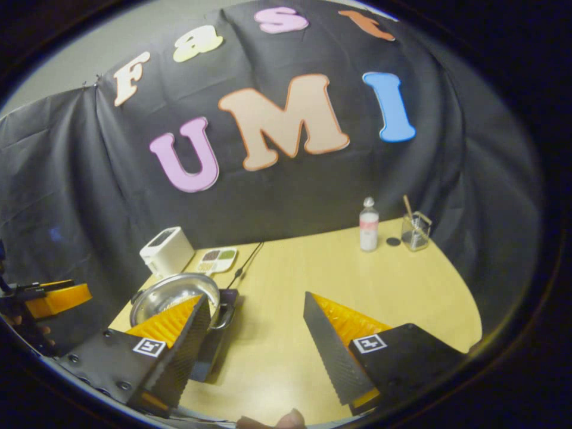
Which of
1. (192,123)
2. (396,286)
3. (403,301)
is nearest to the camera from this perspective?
(403,301)

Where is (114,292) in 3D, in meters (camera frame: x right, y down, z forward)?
(-0.804, 0.431, 0.563)

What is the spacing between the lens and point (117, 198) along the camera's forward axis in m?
0.601

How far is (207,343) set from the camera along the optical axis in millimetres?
305

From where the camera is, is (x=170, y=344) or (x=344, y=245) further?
(x=344, y=245)

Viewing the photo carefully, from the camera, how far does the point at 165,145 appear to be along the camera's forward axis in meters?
0.571

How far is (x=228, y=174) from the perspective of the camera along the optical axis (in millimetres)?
645

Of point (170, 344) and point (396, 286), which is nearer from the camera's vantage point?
point (170, 344)

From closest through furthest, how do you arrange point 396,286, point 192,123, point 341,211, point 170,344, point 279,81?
point 170,344
point 396,286
point 279,81
point 192,123
point 341,211

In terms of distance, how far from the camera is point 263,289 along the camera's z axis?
535mm

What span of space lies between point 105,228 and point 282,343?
3.002 ft

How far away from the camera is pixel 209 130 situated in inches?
22.23

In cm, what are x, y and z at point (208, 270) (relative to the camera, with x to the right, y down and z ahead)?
(-27.9, 23.5, 63.5)

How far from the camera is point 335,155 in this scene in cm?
60.3

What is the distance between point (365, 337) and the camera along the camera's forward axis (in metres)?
0.069

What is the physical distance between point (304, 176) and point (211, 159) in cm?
33.4

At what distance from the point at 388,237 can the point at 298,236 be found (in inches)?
14.11

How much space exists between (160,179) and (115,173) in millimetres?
268

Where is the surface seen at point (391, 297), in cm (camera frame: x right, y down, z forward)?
(28.0, 23.1, 39.5)

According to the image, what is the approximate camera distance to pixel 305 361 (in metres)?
0.281

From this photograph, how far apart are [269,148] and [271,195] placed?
191 millimetres

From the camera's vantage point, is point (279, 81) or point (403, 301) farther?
point (279, 81)

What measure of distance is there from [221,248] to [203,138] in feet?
1.679
